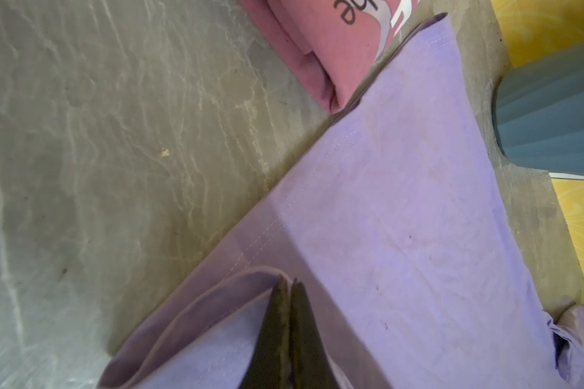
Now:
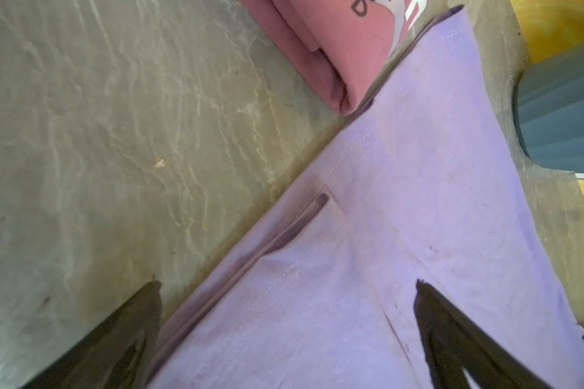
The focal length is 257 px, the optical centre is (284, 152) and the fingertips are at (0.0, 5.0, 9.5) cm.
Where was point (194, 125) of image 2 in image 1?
[197, 118]
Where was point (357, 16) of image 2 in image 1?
[346, 24]
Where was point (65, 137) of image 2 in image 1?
[81, 127]
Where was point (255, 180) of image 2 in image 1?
[250, 170]
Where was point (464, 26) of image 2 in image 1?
[448, 33]
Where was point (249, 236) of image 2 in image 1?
[244, 220]
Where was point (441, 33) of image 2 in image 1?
[426, 38]
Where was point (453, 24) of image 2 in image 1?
[436, 30]
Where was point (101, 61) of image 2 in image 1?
[113, 58]
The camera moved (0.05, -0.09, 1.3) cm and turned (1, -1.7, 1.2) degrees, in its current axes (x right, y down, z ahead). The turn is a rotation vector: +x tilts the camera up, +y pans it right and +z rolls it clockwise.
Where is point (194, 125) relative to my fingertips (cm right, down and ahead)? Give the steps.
Same point in image 1: (197, 118)
Lens distortion: small, but non-square pixels can throw off triangulation
Depth by eye ≈ 11.7 cm
Right of the camera = (x - centre x) × depth / focal length = (194 - 284) × 11.7 / 257 = -4.1 cm
Down from the camera = (y - centre y) × depth / focal length = (125 - 152) × 11.7 / 257 = -1.2 cm
Offset = (right, down, depth) - fingertips = (-4.1, -1.2, 11.7) - (0.0, 5.0, 9.5) = (-4.1, -6.2, 2.2) cm
Between the fingers? no
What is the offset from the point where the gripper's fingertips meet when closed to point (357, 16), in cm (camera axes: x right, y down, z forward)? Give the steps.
Same point in image 1: (346, 24)
Lens distortion: small
With the camera's turn undone = (346, 24) rotated by (-1, 1.7, -1.2) degrees = (351, 27)
Disparity in y = 27 - 16 = 11 px
Pixels from centre = 27 - 152 = -125 px
Depth = (focal length × move down - pixels from centre × move ahead) / disparity = (257 × (-0.09) - (-125) × 1.3) / 11 = (-23.13 - (-162.5)) / 11 = 139.37 / 11 = 12.7 cm
Right of the camera ≈ 3.6 cm
Down from the camera ≈ -6.2 cm
Offset = (right, down, depth) - fingertips = (3.6, -6.2, 12.7) - (0.0, 5.0, 9.5) = (3.6, -11.2, 3.2) cm
Between the fingers? no
